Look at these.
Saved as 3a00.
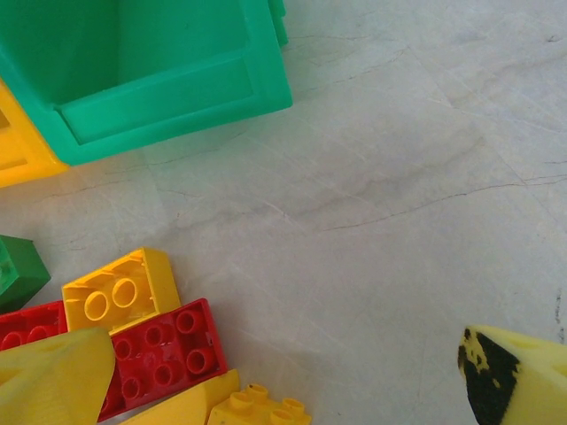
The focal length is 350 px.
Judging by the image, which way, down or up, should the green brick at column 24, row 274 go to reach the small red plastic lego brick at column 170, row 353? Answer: down
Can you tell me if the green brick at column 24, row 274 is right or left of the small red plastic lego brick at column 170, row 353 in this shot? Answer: left
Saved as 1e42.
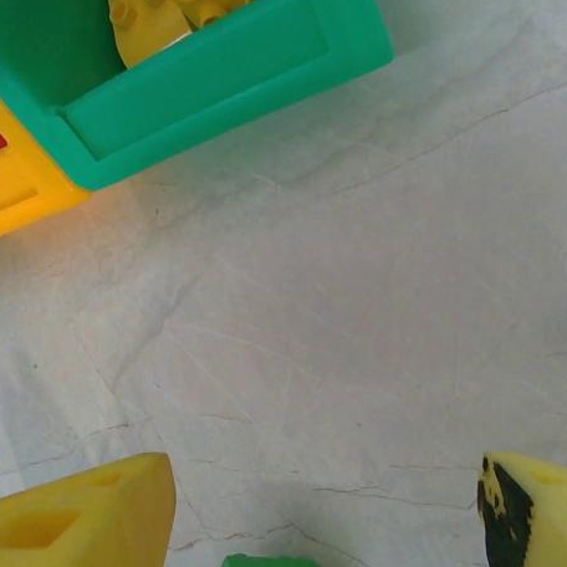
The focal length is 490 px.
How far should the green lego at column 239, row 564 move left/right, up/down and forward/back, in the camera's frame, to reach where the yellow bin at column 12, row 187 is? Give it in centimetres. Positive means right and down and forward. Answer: (-9.4, -12.0, 4.3)
